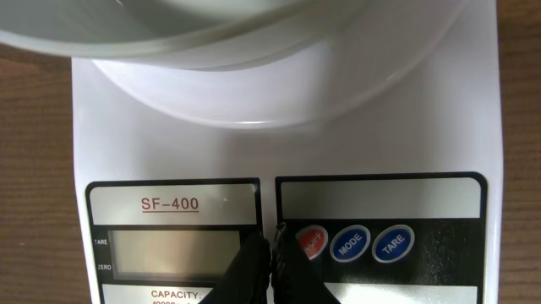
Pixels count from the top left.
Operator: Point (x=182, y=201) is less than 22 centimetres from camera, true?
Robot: yes
